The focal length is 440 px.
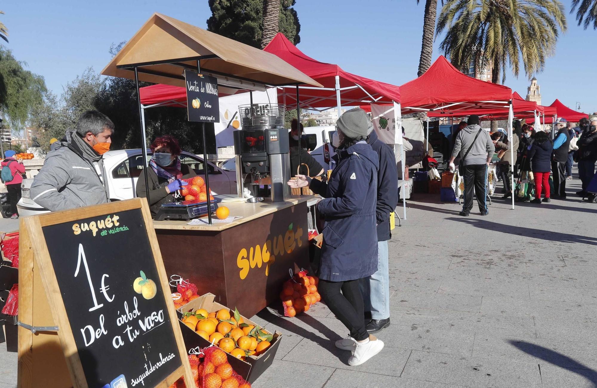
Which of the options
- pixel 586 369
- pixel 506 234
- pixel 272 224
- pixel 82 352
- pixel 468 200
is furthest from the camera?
pixel 468 200

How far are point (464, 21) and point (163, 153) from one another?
739 inches

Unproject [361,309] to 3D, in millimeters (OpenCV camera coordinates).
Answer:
(468, 866, 3289)

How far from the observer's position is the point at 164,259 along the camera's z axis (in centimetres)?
375

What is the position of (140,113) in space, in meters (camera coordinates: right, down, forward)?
(-1.48, -0.75, 4.09)

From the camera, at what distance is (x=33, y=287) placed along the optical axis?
214 centimetres

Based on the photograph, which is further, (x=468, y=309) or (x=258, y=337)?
(x=468, y=309)

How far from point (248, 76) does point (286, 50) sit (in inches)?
118

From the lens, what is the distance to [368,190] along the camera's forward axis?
3.12 meters

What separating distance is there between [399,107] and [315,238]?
4.34 metres

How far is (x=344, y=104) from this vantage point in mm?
10156

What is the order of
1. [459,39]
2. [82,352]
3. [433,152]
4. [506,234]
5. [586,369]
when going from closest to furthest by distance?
[82,352]
[586,369]
[506,234]
[433,152]
[459,39]

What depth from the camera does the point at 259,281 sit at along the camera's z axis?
407 cm

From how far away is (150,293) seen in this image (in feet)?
8.29

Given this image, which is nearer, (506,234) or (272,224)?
(272,224)

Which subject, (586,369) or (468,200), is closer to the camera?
(586,369)

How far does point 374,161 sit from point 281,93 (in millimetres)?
6456

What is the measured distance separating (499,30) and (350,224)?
62.9 ft

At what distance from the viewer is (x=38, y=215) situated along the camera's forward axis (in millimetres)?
2006

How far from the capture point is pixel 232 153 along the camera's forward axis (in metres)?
18.8

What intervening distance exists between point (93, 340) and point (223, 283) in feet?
4.75

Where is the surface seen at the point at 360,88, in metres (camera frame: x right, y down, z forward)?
(1.17, -1.97, 8.26)

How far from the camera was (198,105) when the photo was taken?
3.50 metres
